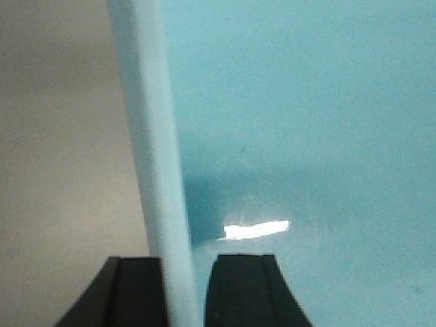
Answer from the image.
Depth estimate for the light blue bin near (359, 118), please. 200 millimeters.
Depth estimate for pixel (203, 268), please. 192 millimeters.
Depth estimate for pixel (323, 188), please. 192 millimeters.
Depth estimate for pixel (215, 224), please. 193 millimeters.
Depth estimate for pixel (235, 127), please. 188 millimeters.
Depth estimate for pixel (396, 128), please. 203 millimeters.
